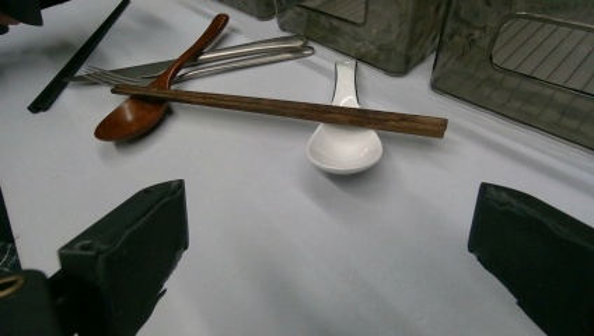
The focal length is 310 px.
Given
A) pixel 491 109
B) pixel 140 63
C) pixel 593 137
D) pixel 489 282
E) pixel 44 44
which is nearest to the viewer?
pixel 489 282

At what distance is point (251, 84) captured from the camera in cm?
25.0

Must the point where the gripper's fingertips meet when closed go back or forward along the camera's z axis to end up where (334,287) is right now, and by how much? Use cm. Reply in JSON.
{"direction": "forward", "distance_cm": 2.5}

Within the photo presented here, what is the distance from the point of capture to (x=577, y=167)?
0.16 m

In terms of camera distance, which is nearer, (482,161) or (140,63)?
(482,161)

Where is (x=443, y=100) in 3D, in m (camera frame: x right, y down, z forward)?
(0.100, -0.046, 0.207)

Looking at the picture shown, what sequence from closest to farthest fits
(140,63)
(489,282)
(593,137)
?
(489,282) < (593,137) < (140,63)

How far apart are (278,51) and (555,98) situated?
0.20 metres

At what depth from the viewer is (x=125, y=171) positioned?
0.20 meters

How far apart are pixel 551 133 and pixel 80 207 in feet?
0.94

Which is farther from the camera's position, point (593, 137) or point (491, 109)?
point (491, 109)

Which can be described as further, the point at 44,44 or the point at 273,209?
the point at 44,44

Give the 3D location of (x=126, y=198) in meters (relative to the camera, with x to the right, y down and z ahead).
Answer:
(-0.106, 0.019, 0.189)

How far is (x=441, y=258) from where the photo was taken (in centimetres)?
13.8

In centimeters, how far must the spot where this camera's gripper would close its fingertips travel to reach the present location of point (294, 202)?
6.0

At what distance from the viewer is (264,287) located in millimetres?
142

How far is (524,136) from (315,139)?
123mm

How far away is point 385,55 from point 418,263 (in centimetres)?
15.6

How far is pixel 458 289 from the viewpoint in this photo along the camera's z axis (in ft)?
0.42

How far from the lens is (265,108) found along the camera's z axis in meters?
0.20

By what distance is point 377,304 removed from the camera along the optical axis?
5.12 inches

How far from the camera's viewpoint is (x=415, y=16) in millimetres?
202

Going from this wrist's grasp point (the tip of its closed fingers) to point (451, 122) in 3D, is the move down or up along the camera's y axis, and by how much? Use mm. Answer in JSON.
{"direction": "up", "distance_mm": 35}

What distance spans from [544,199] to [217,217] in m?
0.17

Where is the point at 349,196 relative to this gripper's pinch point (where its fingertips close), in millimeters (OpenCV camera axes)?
(20, 9, 55)

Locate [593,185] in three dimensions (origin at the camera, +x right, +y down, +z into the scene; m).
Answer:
(0.146, 0.009, 0.150)

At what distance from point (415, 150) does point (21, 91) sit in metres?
0.36
